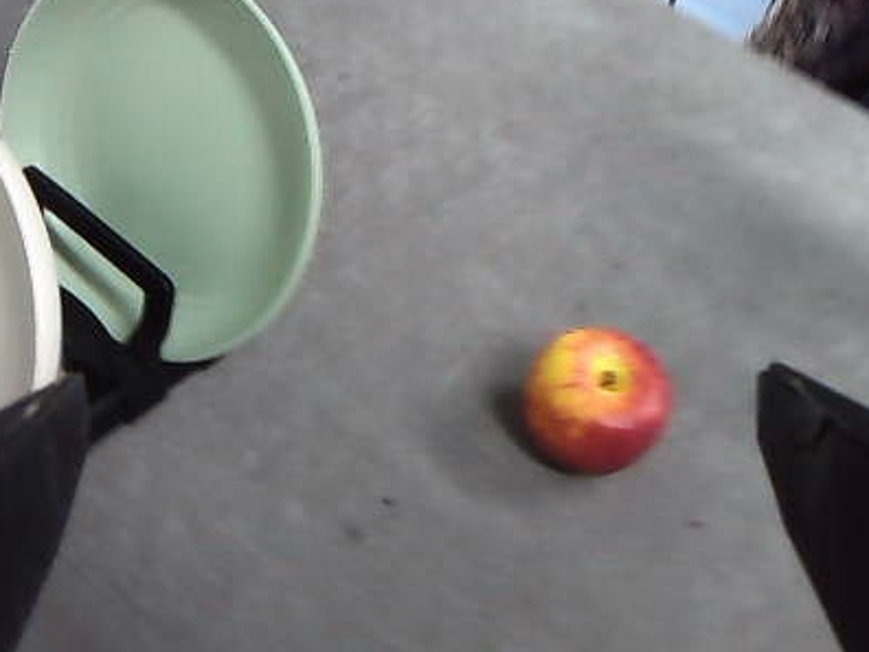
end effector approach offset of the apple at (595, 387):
32.0 centimeters
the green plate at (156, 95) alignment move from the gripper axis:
Left by 13.5 centimeters; down by 5.4 centimeters
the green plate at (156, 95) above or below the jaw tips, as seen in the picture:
Above
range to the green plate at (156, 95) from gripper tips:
40.1 centimeters
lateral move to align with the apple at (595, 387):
Right by 8.6 centimeters
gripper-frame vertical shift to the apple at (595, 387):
Down by 19.0 centimeters
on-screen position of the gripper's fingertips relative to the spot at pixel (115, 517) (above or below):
Above
